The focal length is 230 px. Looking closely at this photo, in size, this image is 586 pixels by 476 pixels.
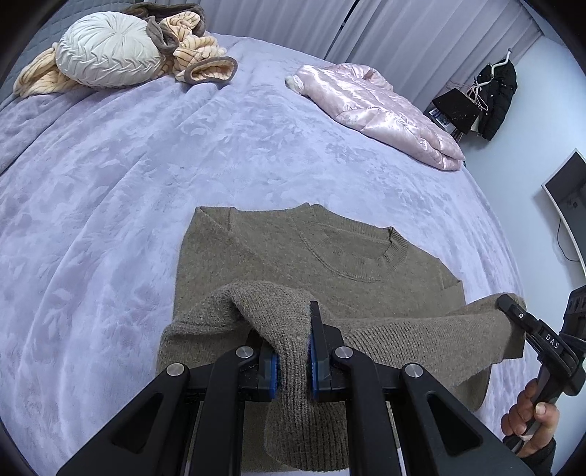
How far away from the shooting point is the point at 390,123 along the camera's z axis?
0.49 metres

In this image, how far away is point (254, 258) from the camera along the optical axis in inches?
9.15

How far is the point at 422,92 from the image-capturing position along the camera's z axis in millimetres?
1232

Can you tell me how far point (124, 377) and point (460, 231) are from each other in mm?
633

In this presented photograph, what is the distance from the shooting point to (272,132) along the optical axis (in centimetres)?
36.2

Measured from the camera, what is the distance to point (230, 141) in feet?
1.04

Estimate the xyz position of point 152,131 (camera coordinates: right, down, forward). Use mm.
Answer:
(-233, -194, 281)

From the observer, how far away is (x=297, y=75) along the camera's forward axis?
1.856ft

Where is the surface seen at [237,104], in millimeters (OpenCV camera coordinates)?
(-116, -300, 388)

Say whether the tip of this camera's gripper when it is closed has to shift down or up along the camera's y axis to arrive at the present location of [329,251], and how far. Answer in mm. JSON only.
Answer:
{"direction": "up", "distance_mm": 32}

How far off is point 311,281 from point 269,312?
0.15 m

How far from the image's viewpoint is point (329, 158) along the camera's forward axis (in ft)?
1.23

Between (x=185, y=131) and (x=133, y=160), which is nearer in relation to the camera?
(x=133, y=160)

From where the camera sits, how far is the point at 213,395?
0.06 meters

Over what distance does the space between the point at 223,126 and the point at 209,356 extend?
352 millimetres

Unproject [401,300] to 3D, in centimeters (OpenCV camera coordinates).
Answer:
(14.3, 6.8, 26.9)

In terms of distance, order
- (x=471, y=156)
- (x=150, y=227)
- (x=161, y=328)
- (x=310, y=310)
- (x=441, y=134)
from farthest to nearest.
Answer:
(x=471, y=156), (x=441, y=134), (x=150, y=227), (x=161, y=328), (x=310, y=310)

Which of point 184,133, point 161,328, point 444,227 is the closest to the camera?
point 161,328

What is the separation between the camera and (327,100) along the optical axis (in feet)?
1.64

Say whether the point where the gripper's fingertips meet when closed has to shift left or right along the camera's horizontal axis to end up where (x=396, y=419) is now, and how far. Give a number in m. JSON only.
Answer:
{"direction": "right", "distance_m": 0.037}

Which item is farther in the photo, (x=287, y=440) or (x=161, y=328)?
(x=161, y=328)

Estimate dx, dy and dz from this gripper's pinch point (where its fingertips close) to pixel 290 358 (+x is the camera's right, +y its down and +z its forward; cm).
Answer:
(-0.1, 0.8, -4.9)

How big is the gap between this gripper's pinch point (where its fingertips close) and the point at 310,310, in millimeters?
24

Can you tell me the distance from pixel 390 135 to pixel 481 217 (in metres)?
0.40

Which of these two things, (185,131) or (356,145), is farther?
(356,145)

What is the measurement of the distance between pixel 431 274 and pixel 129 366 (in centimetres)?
40.5
